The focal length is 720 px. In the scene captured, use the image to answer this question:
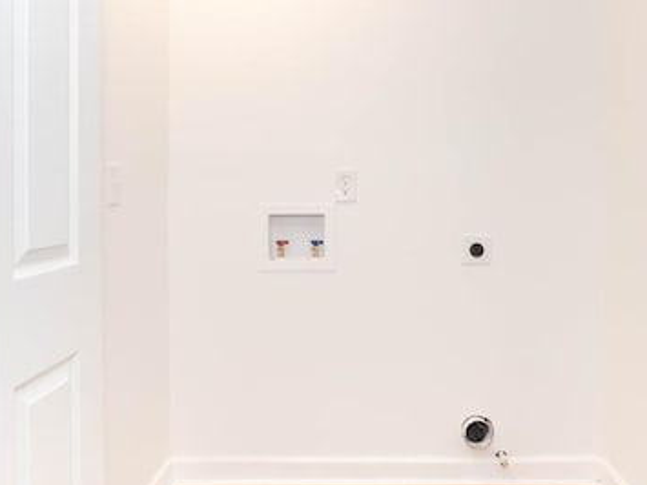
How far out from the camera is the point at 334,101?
9.25 ft

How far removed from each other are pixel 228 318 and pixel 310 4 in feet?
4.21

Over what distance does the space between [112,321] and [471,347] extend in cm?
136

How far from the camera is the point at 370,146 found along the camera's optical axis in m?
2.82

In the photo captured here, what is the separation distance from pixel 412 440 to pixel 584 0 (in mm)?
1867

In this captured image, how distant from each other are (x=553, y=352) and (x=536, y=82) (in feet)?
3.52

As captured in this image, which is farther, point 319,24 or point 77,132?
point 319,24

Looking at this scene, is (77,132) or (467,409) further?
(467,409)

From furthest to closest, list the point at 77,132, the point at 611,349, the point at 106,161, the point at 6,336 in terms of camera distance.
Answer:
the point at 611,349 → the point at 106,161 → the point at 77,132 → the point at 6,336

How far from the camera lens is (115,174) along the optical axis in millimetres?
2323

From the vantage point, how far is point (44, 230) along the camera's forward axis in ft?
4.78

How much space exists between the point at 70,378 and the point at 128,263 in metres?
0.88

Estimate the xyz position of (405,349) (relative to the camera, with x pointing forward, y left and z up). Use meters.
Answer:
(2.87, -0.33, -0.42)

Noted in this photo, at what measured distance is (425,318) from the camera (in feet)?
9.35

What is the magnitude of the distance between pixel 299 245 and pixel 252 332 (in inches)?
15.5

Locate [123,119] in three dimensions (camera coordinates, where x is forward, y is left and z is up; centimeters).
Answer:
(238, 65, 40)

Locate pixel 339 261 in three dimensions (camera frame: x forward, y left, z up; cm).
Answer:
(287, -7, -7)

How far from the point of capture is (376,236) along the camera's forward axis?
9.34ft

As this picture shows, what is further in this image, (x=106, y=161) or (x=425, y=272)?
(x=425, y=272)

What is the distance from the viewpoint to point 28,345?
54.7 inches

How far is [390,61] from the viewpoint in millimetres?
2795

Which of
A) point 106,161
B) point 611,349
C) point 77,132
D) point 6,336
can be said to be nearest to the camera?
point 6,336

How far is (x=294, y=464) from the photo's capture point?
2.92 m
